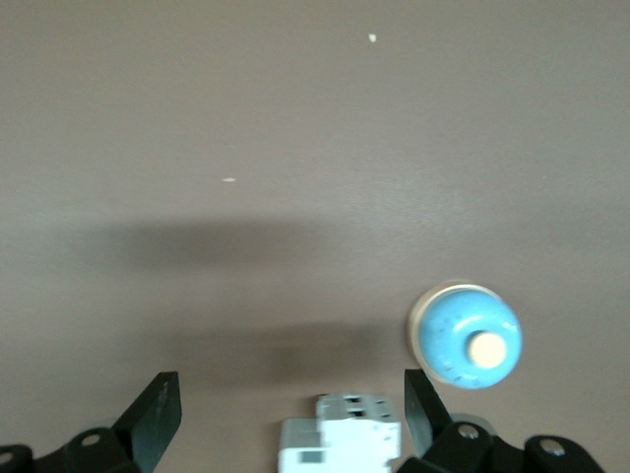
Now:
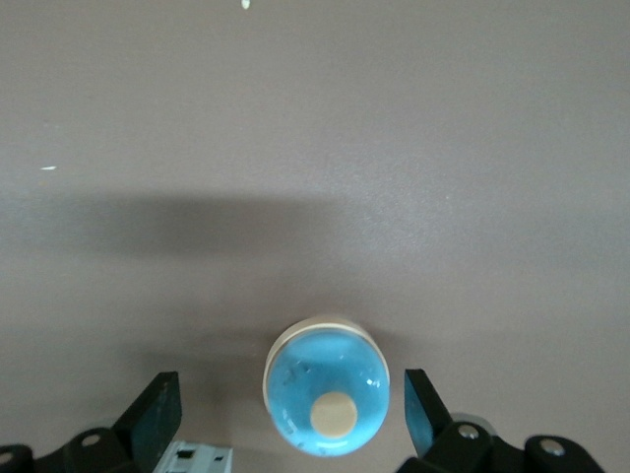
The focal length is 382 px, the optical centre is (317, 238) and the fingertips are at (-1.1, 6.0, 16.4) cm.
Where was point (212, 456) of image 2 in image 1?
[374, 401]
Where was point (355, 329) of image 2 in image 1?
[480, 288]
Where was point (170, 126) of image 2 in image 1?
[321, 140]
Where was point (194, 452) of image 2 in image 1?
[359, 399]
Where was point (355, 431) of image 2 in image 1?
[503, 362]
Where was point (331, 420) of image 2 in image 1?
[486, 353]
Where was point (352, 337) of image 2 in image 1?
[483, 293]
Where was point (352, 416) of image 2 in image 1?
[502, 348]
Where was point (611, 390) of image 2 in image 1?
out of view
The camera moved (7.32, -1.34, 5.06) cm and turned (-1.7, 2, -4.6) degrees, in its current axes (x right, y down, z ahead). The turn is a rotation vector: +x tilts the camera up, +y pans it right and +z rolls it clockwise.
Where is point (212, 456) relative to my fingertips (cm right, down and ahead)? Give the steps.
In image 1: (374, 401)
Lens distortion: small
Without the rotation = (374, 401) rotated by (1.7, -2, 4.6) degrees = (347, 391)
Disparity in x = 347 - 212 = 135 px
Pixels from centre = 347 - 317 = 30 px
Depth = (focal length * move right - pixels from centre * move ahead) / disparity = (382 * 7.32 - 30 * 5.06) / 135 = (2796.24 - 151.8) / 135 = 2644.44 / 135 = 19.6 cm
Right of the camera ~ -5.5 cm
Down from the camera ~ 11.3 cm
Offset = (right, down, depth) - fingertips = (-5.5, 11.3, 19.6) - (-1.1, 6.0, 16.4) = (-4.4, 5.3, 3.2) cm
Would the fingertips close on that exact spot? no
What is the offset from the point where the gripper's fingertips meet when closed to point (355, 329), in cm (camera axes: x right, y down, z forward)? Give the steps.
In image 1: (480, 288)
Lens distortion: small
Without the rotation = (480, 288) rotated by (1.7, -2, 4.6) degrees = (460, 288)
Disparity in x = 460 - 355 = 105 px
Pixels from centre = 460 - 317 = 143 px
Depth = (focal length * move right - pixels from centre * move ahead) / disparity = (382 * 7.32 - 143 * 5.06) / 105 = (2796.24 - 723.58) / 105 = 2072.66 / 105 = 19.7 cm
Right of the camera = (x - centre x) * depth / focal length = (355 - 317) * 19.7 / 382 = 2.0 cm
Down from the camera = (y - centre y) * depth / focal length = (329 - 238) * 19.7 / 382 = 4.7 cm
Offset = (right, down, depth) - fingertips = (2.0, 4.7, 19.7) - (-1.1, 6.0, 16.4) = (3.1, -1.3, 3.3) cm
Would the fingertips close on that exact spot? no
